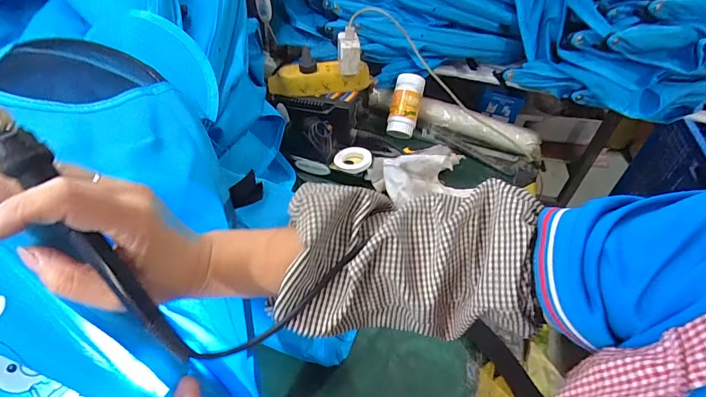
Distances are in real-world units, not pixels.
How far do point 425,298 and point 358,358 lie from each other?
0.197 m

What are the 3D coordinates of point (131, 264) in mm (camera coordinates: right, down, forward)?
(-123, 37, 221)

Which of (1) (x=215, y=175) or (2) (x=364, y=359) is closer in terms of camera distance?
(1) (x=215, y=175)

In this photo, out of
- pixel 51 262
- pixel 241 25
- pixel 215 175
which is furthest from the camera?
pixel 241 25

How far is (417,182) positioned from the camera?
61.4 centimetres

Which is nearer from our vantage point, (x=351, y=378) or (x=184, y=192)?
(x=184, y=192)

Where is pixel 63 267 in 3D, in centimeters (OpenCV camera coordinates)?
(-15.4, 3.7, 21.0)

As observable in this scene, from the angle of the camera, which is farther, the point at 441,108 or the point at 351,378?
the point at 441,108

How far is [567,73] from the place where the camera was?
2.335ft

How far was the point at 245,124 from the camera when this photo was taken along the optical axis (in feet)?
1.907

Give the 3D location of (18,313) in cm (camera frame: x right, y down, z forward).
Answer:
(-19.0, 6.5, 22.4)

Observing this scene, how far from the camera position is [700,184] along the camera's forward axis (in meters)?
1.061

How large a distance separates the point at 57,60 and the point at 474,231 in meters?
0.411

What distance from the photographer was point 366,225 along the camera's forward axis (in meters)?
0.308

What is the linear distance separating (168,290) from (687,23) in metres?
0.831

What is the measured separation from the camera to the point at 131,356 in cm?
25.2

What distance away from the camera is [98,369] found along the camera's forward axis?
241mm

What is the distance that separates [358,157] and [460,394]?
15.10 inches

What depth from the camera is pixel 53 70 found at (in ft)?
1.267

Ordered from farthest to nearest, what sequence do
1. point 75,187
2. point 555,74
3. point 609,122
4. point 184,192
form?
point 609,122, point 555,74, point 184,192, point 75,187

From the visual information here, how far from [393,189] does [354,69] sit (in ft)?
0.671

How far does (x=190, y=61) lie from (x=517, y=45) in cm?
62.3

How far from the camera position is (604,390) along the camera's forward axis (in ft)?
0.740
